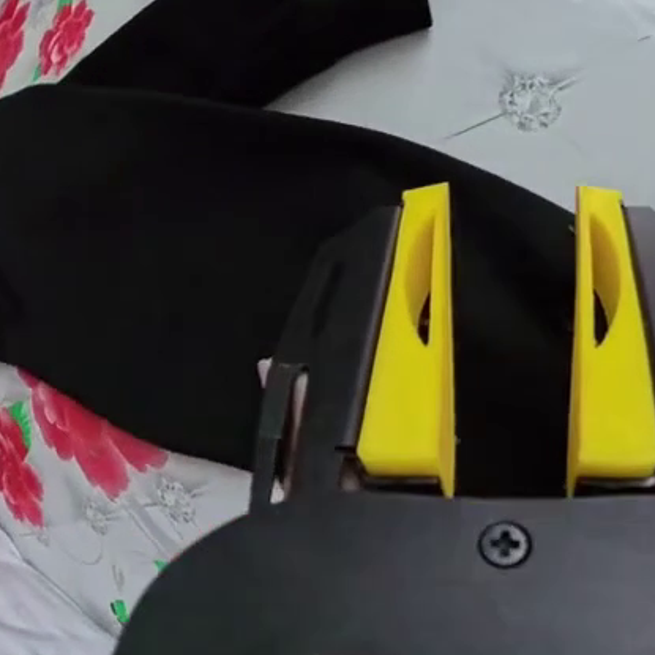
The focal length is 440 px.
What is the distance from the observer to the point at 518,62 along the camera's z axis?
218 millimetres

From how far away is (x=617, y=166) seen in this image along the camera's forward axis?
0.204m

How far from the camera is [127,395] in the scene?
0.331 m

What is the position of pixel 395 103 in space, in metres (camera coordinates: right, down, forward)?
(0.037, -0.137, 0.251)

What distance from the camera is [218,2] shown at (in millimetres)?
261

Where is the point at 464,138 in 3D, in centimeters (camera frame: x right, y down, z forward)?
(7.8, -11.1, 23.7)

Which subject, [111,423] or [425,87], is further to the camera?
[111,423]

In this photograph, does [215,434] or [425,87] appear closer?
[425,87]

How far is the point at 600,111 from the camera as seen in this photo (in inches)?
8.01

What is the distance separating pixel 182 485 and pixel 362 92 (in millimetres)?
314

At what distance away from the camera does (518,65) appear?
218 millimetres

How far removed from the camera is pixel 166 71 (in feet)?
0.951

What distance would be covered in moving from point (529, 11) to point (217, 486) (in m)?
0.396

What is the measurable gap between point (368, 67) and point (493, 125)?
0.305 ft

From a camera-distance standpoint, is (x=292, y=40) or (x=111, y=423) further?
(x=111, y=423)

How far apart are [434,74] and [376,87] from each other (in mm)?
39

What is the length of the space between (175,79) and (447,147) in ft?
0.669

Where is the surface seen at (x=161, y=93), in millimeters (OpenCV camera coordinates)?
(-127, -150, 283)

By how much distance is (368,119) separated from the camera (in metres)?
0.258

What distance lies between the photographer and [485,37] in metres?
0.223

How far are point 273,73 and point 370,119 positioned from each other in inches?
2.99
